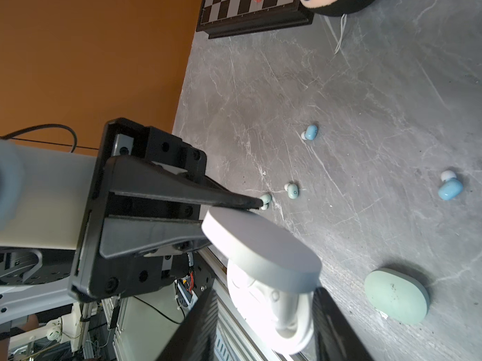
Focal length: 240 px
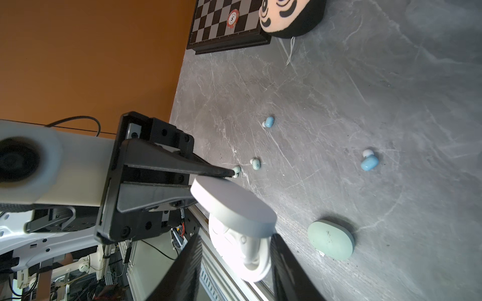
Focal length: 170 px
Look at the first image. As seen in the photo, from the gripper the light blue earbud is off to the right.
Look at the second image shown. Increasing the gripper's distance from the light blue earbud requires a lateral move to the left.
